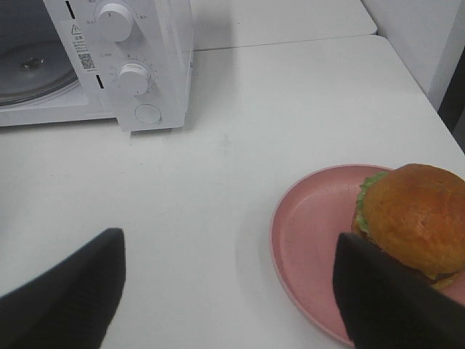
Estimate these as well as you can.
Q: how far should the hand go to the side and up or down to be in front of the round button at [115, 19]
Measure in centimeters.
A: I'd say 11.8cm left and 7.3cm up.
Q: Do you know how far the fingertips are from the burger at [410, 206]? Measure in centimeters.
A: Around 22.1cm, I'd say.
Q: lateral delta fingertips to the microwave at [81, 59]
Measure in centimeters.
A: Should be 17.4cm left.
